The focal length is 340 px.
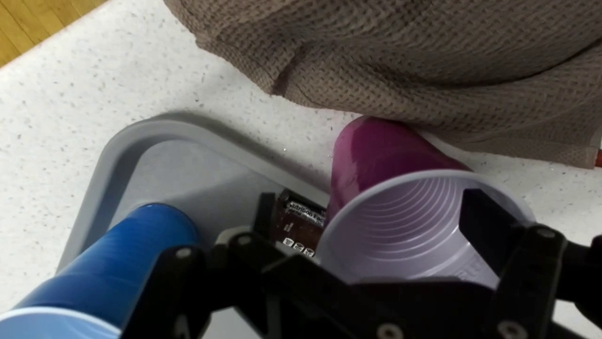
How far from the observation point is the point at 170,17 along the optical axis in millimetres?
209

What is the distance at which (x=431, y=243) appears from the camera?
19.5cm

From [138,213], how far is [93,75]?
10.0 cm

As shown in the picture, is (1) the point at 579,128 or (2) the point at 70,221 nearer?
(1) the point at 579,128

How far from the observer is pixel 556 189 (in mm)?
264

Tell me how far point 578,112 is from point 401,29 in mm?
149

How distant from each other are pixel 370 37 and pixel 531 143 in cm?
15.8

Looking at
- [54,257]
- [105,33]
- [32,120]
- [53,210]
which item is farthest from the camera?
[54,257]

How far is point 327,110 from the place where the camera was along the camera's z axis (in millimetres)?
236

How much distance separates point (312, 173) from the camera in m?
0.26

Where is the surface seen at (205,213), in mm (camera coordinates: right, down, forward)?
(-77, 37, 269)

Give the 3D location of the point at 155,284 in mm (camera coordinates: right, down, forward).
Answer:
(-40, 32, 92)

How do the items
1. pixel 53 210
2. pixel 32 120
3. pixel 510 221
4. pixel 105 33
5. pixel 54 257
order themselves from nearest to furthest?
pixel 510 221 < pixel 105 33 < pixel 32 120 < pixel 53 210 < pixel 54 257

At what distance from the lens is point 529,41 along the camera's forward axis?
166 millimetres

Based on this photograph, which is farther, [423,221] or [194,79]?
[194,79]

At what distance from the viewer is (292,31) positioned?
0.18m

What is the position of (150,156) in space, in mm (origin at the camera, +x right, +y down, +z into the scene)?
(-111, -7, 247)

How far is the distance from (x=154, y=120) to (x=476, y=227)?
0.636 ft

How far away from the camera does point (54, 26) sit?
102.6 cm

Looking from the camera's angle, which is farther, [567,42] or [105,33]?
[105,33]

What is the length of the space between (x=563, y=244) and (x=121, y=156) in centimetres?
24.2

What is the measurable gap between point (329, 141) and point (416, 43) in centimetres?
10.0

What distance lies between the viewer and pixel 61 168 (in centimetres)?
25.4
